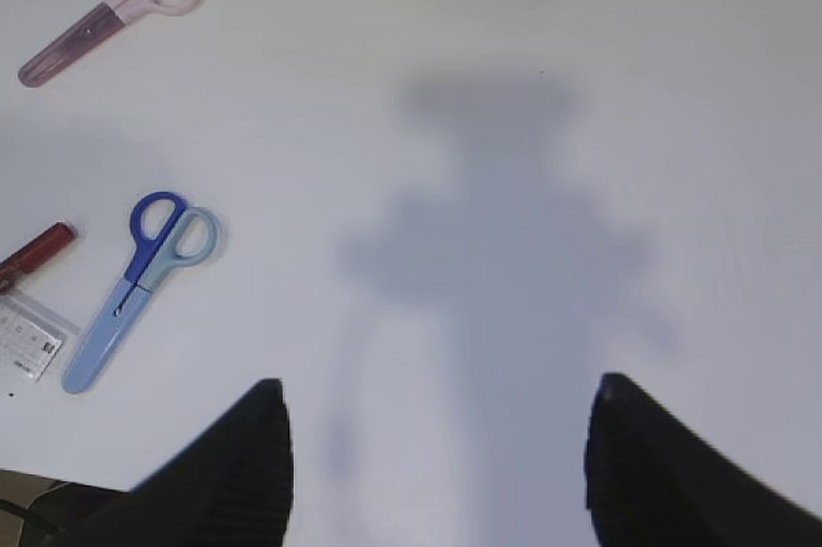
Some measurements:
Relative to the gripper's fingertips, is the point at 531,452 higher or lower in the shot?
lower
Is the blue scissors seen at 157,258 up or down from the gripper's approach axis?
down
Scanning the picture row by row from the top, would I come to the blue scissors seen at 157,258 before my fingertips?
yes
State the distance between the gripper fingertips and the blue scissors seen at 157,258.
approximately 12.1 in
